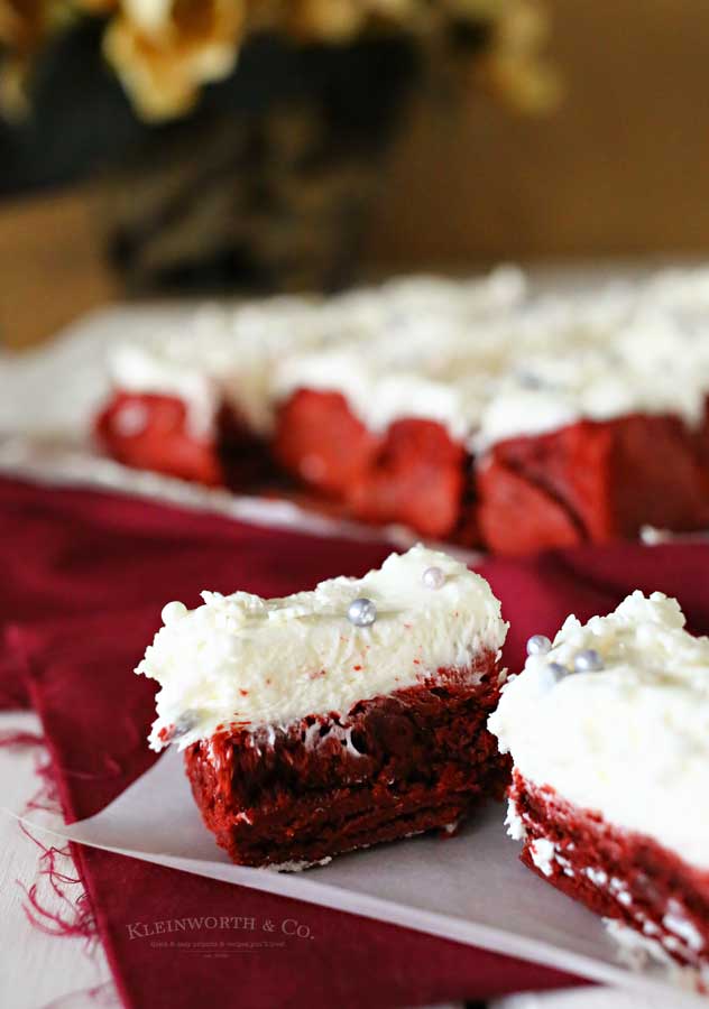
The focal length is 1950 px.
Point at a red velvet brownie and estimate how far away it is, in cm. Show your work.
Location: (335, 707)
Edge pixels: (157, 748), (500, 670)
Size in pixels = sqrt((500 - 157)^2 + (748 - 670)^2) = 352 px
True size ≈ 5.0 cm
Distance = focal length * true size / size in pixels = 1950 * 5.0 / 352 = 27.7 cm
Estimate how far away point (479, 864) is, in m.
0.27
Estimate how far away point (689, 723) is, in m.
0.25
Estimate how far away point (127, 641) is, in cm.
35.2
